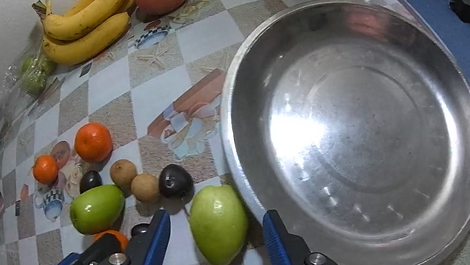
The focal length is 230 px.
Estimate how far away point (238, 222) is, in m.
0.137
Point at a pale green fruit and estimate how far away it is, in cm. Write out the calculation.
Pixel: (218, 219)
Endpoints: (192, 233), (246, 215)
Span in the image = √((246 − 192)² + (233 − 215)²) = 57 px
True span ≈ 3.7 cm
Distance = focal length × true span / span in the image = 230 × 3.7 / 57 = 14.9 cm
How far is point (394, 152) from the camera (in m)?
0.142
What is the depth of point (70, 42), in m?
0.274
